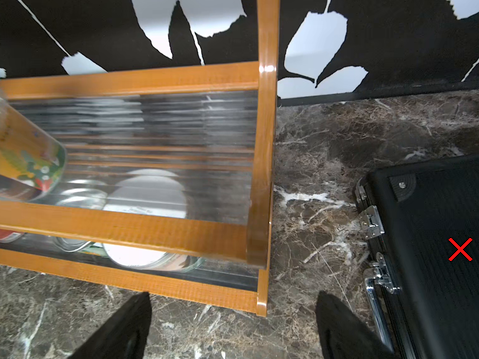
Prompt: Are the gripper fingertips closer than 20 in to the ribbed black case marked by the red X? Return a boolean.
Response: True

